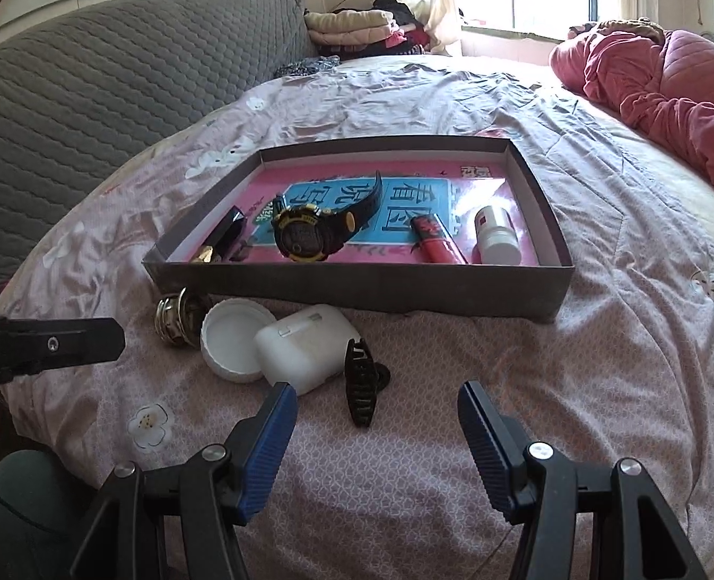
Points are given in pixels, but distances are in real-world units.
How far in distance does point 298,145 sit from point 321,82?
1.836 ft

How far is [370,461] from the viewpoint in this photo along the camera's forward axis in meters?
0.13

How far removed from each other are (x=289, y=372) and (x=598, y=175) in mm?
396

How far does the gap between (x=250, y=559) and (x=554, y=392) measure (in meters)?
0.17

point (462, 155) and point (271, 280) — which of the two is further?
point (462, 155)

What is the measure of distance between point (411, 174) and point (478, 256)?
0.15m

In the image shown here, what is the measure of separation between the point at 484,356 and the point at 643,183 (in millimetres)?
371

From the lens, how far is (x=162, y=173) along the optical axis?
467 millimetres

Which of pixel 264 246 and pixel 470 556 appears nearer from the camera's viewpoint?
pixel 470 556

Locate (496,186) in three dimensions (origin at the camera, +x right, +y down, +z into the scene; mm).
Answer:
(131, -100, 279)

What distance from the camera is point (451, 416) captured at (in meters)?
0.14

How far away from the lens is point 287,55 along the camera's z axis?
128.0 centimetres

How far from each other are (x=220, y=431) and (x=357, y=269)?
0.12m

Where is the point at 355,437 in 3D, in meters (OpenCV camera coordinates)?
(-0.001, 0.070, 0.143)

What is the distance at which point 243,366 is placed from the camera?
17.1 centimetres

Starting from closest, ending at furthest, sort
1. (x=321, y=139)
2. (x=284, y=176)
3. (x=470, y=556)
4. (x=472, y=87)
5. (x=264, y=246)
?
(x=470, y=556) → (x=264, y=246) → (x=284, y=176) → (x=321, y=139) → (x=472, y=87)

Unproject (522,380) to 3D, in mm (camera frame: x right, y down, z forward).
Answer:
(86, 47, 150)

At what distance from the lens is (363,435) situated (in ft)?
0.47

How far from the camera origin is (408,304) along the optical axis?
186 millimetres

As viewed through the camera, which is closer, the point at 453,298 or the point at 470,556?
the point at 470,556

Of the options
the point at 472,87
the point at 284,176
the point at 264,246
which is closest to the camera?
the point at 264,246

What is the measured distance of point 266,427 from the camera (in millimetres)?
88

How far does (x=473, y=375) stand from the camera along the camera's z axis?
15.8cm
